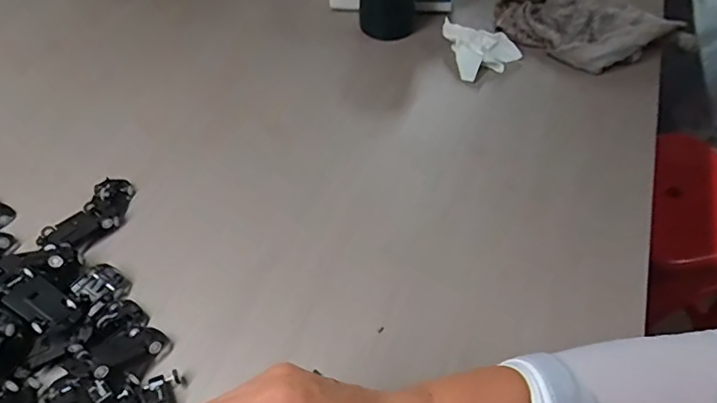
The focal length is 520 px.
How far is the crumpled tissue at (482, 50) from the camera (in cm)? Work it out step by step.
Edge pixels: (445, 18), (521, 58)
Actual size ≈ 10.2 cm
Size in pixels = √((521 - 445)² + (58 - 18)²) = 86 px
Depth = focal length · actual size / size in pixels = 520 · 10.2 / 86 = 61.7 cm
